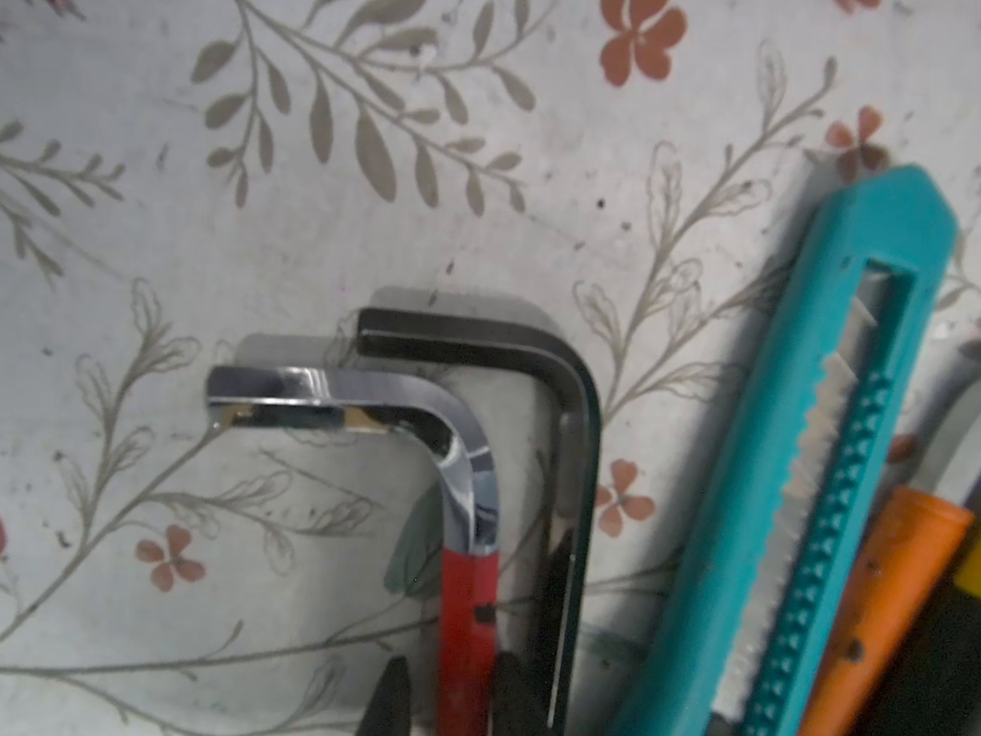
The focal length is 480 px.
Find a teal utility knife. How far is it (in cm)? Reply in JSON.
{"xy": [771, 544], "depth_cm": 9.3}
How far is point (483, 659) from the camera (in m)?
0.088
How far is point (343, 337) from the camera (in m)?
0.089
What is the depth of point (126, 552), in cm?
9.2
